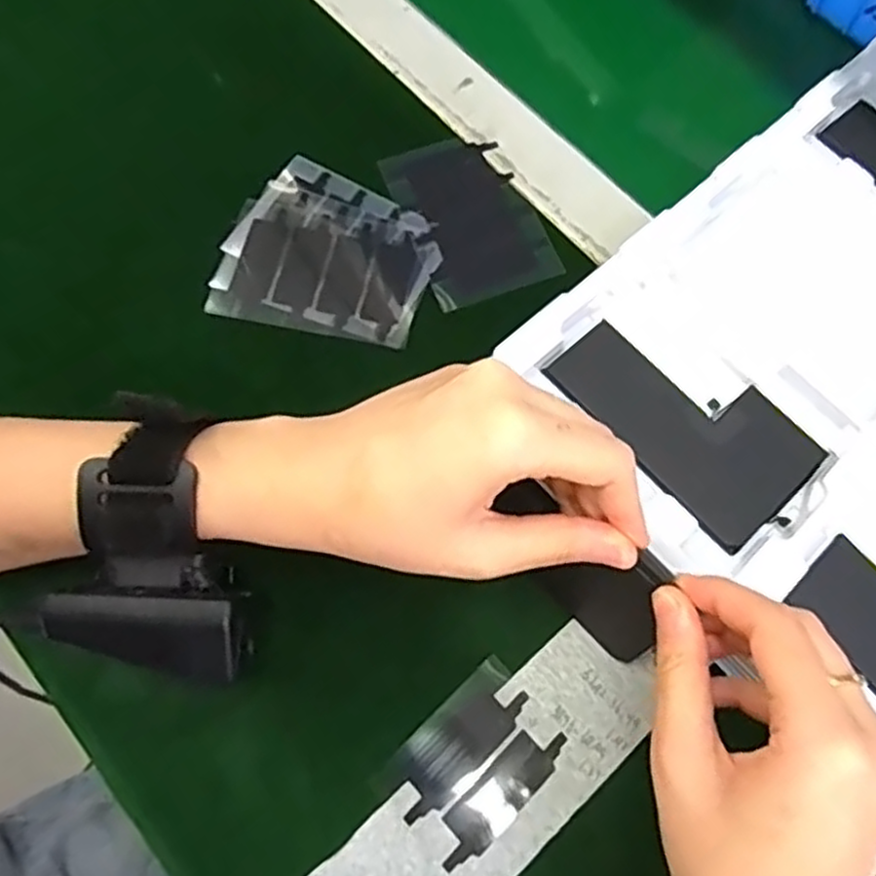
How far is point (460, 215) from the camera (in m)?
0.368
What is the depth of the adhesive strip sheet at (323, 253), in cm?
35.6
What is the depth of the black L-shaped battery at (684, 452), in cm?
31.3
